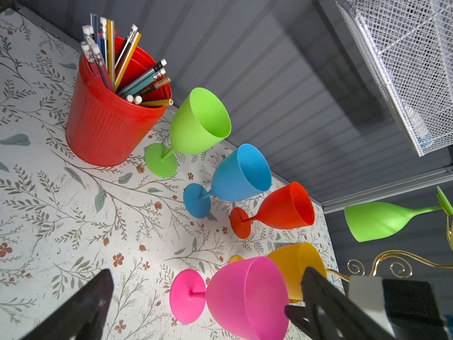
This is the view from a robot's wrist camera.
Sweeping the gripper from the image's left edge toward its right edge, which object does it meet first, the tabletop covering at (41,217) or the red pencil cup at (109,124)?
the tabletop covering
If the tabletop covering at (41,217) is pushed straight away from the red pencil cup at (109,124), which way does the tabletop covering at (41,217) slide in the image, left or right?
left
